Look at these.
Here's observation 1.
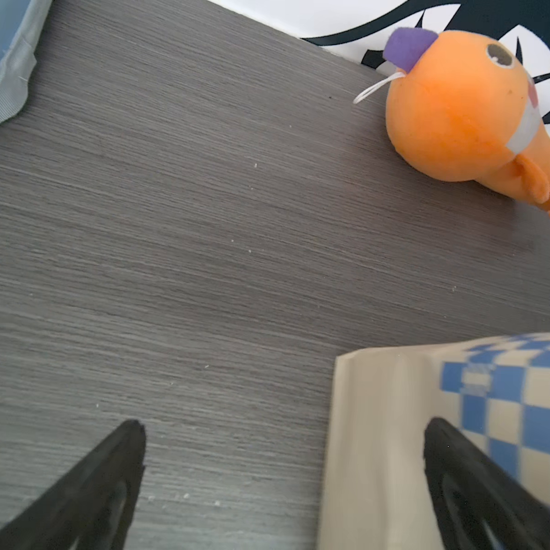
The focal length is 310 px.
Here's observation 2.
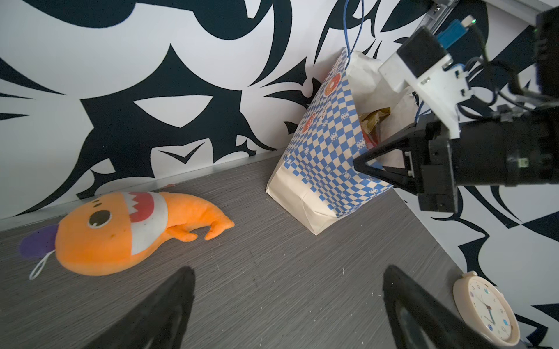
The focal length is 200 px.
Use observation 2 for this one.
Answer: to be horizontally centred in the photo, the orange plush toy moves right.
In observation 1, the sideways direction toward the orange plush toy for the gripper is right.
